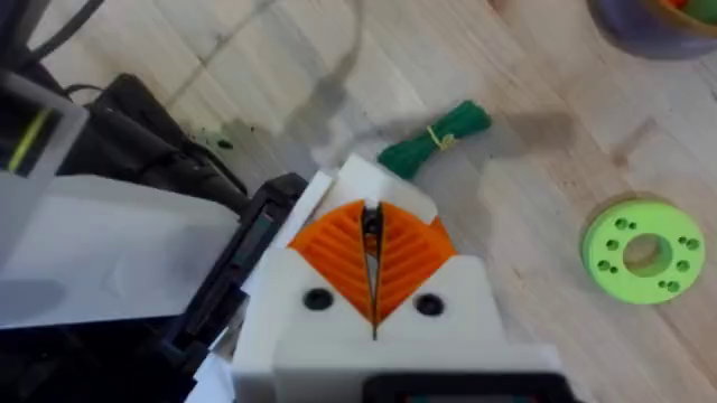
1. What's the camera-distance offset of the vegetable @ [435, 137] beyond the white block @ [364, 177]?
Roughly 13.9 centimeters farther from the camera.
2. Tell me how far into the scene the spot at pixel [528, 67] sits, measured from the camera.
34.6 centimeters from the camera.
3. Calculate the distance from the white block @ [364, 177] to the spot at pixel [408, 53].
They're about 19.3 centimeters apart.
4. how far away is the spot at pixel [482, 242] from the vegetable @ [435, 137]
It's about 10.8 centimeters.
5. How far is the spot at pixel [528, 67] located from the spot at pixel [171, 19]?
About 32.4 centimeters, straight-line.
6. How far apart, point to point, are the spot at pixel [695, 239] and the spot at pixel [158, 29]?
Around 50.3 centimeters, point to point.
7. What's the camera depth reading for the spot at pixel [158, 29]?
It's roughly 38.4 centimeters from the lens.
